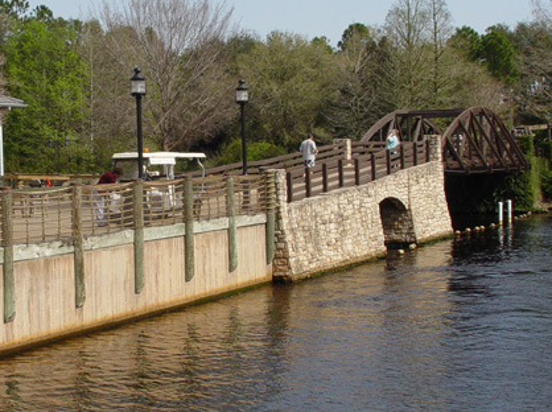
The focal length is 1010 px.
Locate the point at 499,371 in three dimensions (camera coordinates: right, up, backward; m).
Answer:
(3.91, -2.90, -18.03)

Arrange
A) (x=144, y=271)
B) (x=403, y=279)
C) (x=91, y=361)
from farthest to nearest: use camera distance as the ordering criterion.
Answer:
(x=403, y=279) → (x=144, y=271) → (x=91, y=361)

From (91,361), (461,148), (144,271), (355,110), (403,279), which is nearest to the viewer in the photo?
(91,361)

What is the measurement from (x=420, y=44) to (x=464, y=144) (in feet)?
58.6

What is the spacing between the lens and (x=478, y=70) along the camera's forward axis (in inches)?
2736

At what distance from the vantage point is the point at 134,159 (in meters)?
31.4

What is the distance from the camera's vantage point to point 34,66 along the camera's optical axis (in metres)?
57.3

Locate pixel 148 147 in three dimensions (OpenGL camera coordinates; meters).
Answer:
(-7.01, 3.23, -55.15)

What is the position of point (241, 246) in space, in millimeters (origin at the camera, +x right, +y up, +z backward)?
(-934, -1070, -26832)

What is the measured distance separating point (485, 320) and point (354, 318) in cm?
291

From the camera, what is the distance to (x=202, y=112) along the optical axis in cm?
5655

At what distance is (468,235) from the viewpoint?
43.6m

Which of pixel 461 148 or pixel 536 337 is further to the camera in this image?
pixel 461 148

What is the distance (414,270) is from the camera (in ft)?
104

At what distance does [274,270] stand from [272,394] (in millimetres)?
12099

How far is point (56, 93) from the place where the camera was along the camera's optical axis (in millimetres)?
55226

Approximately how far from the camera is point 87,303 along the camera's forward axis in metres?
20.6

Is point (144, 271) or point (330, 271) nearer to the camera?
point (144, 271)

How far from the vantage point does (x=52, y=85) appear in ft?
186

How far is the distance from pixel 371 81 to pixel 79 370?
45.5 meters

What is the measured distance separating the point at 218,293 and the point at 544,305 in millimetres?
7946

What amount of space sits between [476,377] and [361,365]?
2.04 meters

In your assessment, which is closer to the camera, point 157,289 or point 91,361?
point 91,361
